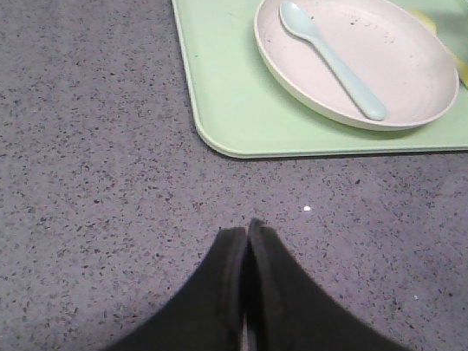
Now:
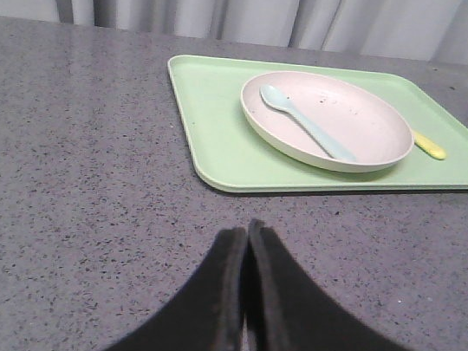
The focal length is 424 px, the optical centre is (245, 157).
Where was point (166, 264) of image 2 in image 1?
[158, 255]
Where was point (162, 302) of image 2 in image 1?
[152, 306]
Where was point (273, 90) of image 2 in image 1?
[295, 9]
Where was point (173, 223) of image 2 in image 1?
[168, 198]
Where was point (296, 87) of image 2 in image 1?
[323, 4]
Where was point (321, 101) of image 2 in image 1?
[352, 23]
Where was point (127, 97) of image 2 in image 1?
[116, 16]
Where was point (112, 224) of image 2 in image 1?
[96, 202]
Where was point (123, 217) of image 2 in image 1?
[109, 192]
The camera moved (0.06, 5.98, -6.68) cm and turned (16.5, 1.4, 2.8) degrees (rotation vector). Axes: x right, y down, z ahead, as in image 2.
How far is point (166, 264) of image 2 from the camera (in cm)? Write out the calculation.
Match in image 1: (158, 255)
Lens distortion: small
Without the rotation = (158, 255) rotated by (-16.5, -1.4, -2.8) degrees = (145, 403)
Disparity in y = 403 - 264 = 139 px
Pixels from centre = 403 - 157 = 246 px
Depth = (focal length * move down - pixels from centre * move ahead) / disparity = (424 * 5.98 - 246 * (-6.68)) / 139 = (2535.52 - (-1643.28)) / 139 = 4178.8 / 139 = 30.1 cm
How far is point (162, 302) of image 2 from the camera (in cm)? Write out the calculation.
Match in image 1: (152, 306)
Lens distortion: small
Without the rotation = (152, 306) rotated by (-16.5, -1.4, -2.8) degrees = (137, 471)
Disparity in y = 471 - 302 = 169 px
Pixels from centre = 471 - 157 = 314 px
Depth = (focal length * move down - pixels from centre * move ahead) / disparity = (424 * 5.98 - 314 * (-6.68)) / 169 = (2535.52 - (-2097.52)) / 169 = 4633.04 / 169 = 27.4 cm
